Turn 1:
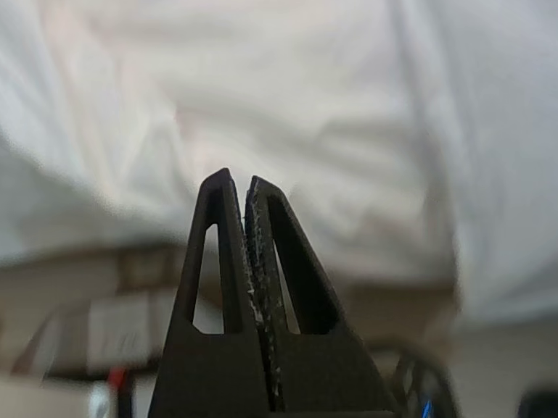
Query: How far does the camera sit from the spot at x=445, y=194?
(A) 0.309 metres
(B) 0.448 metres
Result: (B) 0.448 metres
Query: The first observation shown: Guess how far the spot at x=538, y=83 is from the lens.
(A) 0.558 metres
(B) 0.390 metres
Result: (B) 0.390 metres
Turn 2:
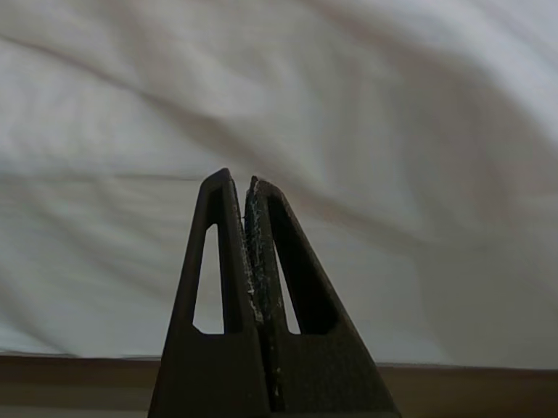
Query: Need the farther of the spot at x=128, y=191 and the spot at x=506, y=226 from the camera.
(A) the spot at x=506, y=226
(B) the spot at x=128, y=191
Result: (B) the spot at x=128, y=191
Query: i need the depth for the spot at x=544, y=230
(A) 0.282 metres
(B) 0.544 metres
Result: (A) 0.282 metres
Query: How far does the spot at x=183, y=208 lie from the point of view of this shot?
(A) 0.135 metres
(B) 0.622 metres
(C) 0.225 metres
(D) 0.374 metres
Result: (D) 0.374 metres
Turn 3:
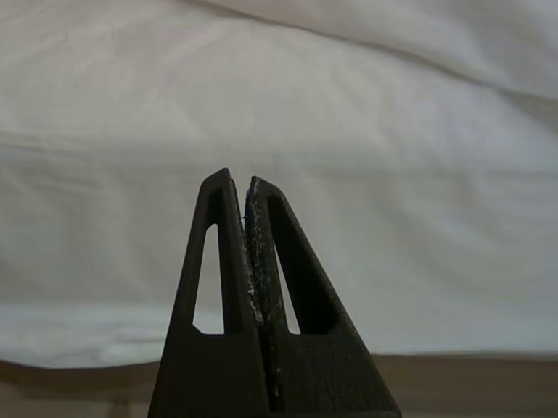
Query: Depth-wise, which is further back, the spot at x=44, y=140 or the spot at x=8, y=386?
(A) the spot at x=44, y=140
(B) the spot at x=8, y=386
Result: (B) the spot at x=8, y=386
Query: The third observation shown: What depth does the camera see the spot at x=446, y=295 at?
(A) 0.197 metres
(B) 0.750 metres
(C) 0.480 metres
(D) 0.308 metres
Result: (C) 0.480 metres
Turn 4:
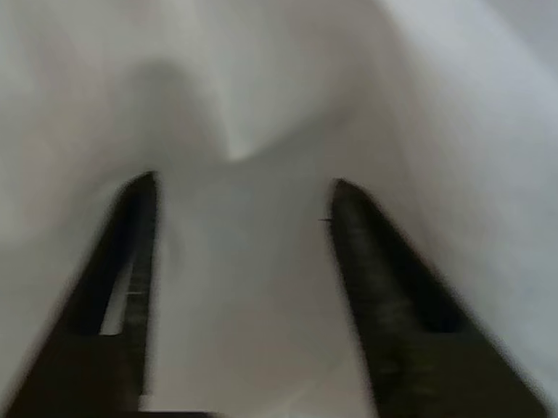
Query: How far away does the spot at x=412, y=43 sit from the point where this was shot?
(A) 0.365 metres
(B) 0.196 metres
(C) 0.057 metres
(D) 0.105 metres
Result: (D) 0.105 metres
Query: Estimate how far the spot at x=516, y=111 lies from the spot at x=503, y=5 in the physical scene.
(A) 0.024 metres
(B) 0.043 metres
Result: (A) 0.024 metres
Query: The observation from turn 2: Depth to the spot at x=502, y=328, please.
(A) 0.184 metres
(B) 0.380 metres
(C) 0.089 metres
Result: (B) 0.380 metres
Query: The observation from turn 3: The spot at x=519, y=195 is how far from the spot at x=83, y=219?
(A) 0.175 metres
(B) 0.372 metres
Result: (B) 0.372 metres
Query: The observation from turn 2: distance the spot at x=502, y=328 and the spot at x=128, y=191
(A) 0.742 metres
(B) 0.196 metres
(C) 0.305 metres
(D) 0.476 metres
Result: (C) 0.305 metres
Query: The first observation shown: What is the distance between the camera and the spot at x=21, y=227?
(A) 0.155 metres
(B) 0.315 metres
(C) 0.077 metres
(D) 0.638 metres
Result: (D) 0.638 metres
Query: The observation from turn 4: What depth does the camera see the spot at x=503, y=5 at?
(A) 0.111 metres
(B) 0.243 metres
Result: (A) 0.111 metres
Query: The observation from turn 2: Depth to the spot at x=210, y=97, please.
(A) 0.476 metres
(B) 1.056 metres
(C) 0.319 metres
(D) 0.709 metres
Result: (C) 0.319 metres
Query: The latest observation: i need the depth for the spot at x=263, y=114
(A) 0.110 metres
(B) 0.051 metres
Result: (A) 0.110 metres
